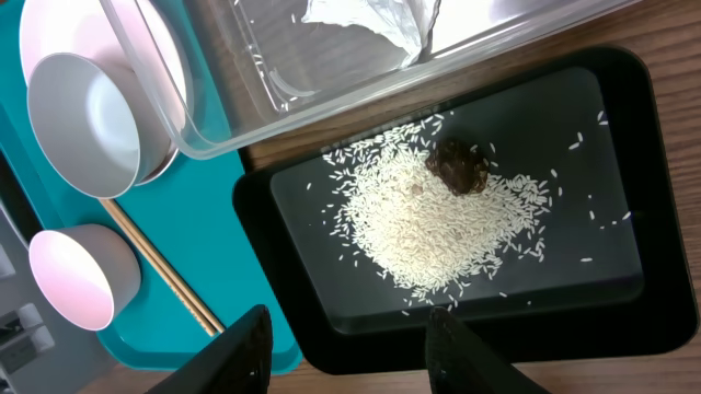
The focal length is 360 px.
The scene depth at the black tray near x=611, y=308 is 9.8 in.
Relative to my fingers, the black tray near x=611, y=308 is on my right.
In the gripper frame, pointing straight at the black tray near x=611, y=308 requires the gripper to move down.
